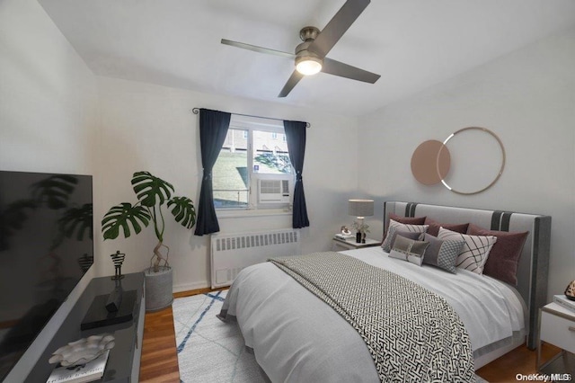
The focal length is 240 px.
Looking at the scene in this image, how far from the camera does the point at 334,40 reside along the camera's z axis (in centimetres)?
155

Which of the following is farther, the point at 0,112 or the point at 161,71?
the point at 161,71

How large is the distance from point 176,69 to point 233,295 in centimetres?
231

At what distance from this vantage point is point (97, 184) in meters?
2.58

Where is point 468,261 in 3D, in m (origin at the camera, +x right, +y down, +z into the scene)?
(1.55, 0.60, 2.07)

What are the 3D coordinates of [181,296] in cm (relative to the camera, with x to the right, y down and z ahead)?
(-128, 126, 290)

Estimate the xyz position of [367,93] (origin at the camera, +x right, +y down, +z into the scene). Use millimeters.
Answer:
(1035, -1269, 3139)

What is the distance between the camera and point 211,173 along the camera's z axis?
312 cm

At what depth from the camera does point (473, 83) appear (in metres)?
2.53

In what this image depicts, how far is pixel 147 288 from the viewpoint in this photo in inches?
98.7

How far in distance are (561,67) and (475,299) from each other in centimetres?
202

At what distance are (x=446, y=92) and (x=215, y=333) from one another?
3.52 m

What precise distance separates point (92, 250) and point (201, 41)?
77.0 inches

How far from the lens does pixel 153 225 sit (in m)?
2.87

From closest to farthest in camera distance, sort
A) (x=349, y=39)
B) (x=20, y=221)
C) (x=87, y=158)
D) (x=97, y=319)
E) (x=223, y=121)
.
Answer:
(x=20, y=221) → (x=97, y=319) → (x=349, y=39) → (x=87, y=158) → (x=223, y=121)

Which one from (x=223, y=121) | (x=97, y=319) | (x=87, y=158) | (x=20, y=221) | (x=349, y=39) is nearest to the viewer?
(x=20, y=221)

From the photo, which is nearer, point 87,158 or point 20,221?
point 20,221

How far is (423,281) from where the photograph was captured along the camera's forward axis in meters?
1.84

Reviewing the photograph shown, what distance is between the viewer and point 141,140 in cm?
282

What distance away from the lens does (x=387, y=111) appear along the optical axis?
141 inches

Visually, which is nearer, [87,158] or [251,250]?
[87,158]

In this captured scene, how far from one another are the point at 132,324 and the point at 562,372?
2.96m

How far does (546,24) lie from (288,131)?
105 inches
